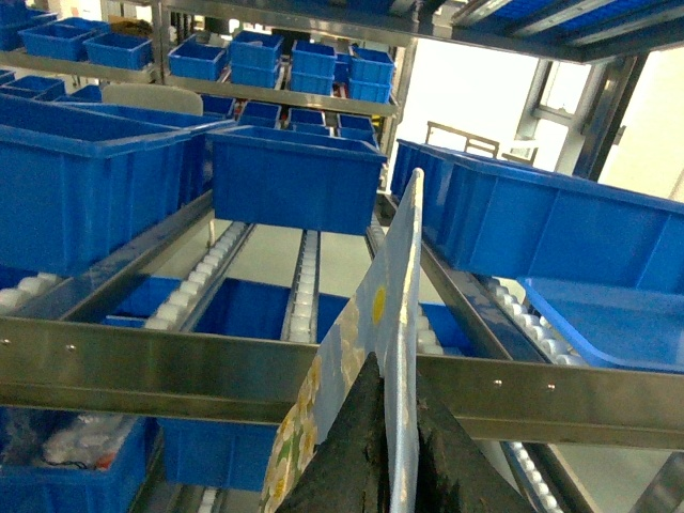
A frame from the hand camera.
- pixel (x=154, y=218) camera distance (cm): 69.2
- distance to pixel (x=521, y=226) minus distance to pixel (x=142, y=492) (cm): -19.0
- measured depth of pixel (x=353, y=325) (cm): 13.5
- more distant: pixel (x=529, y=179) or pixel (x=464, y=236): pixel (x=464, y=236)
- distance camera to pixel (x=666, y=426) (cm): 45.3
